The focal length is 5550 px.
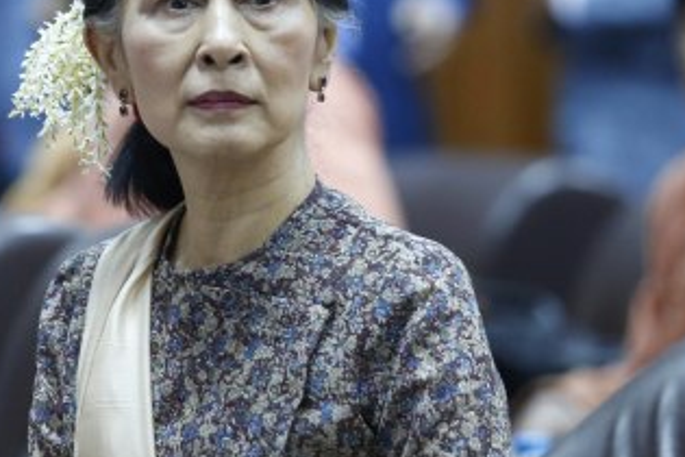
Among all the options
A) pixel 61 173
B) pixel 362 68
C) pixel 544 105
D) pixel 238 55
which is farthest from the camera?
pixel 544 105

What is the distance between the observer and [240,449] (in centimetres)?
397

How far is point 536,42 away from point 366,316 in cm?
1038

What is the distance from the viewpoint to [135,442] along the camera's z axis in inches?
159

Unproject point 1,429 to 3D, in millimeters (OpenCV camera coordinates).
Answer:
(-401, 236, 6502)

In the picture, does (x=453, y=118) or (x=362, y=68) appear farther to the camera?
(x=453, y=118)

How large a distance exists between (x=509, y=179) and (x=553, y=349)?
1.30m

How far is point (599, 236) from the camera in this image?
32.8ft

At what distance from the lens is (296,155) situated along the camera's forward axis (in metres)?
4.09

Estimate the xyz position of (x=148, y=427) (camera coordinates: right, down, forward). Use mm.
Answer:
(-142, 146, 4060)

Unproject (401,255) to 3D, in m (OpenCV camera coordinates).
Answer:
(0.04, 0.02, 3.97)

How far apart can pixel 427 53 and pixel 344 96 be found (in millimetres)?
2825

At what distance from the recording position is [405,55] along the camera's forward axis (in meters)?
11.7

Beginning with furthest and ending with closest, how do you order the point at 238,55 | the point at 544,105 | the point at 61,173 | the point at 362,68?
the point at 544,105 → the point at 362,68 → the point at 61,173 → the point at 238,55

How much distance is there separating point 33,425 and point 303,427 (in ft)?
1.22

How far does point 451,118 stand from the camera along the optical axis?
47.9ft

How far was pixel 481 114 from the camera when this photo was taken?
47.7ft

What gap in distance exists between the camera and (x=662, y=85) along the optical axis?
11.1m

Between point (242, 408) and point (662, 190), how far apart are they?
4381 millimetres

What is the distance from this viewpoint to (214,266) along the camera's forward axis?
4116 mm

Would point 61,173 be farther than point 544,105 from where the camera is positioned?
No

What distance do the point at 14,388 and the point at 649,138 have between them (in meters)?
4.68

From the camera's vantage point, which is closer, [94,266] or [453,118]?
[94,266]
